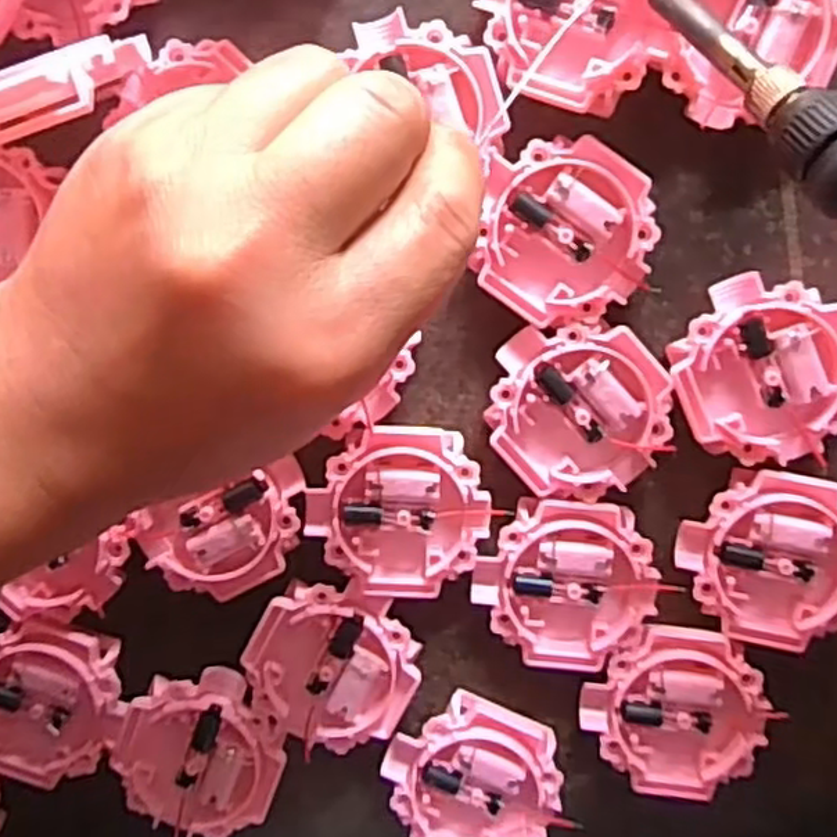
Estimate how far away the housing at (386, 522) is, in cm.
26.8
